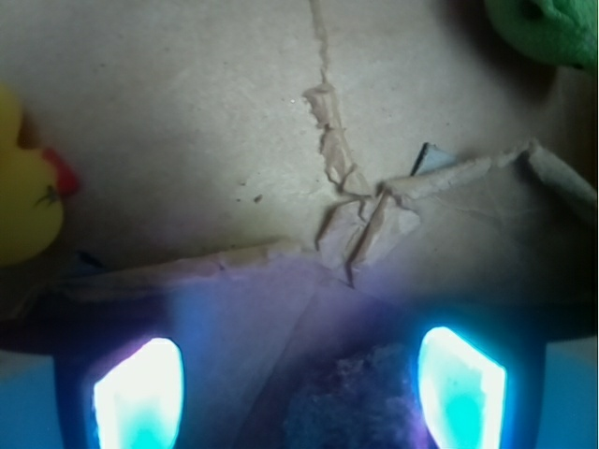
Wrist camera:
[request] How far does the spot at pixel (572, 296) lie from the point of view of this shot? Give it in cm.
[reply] 8cm.
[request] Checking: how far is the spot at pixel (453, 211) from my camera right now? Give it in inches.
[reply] 3in.
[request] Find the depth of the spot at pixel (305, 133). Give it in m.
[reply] 0.07m.
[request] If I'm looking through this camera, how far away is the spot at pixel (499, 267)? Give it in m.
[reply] 0.08m.
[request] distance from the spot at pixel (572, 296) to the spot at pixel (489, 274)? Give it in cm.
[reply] 3cm.
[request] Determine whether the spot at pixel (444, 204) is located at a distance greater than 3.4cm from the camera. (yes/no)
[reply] Yes.
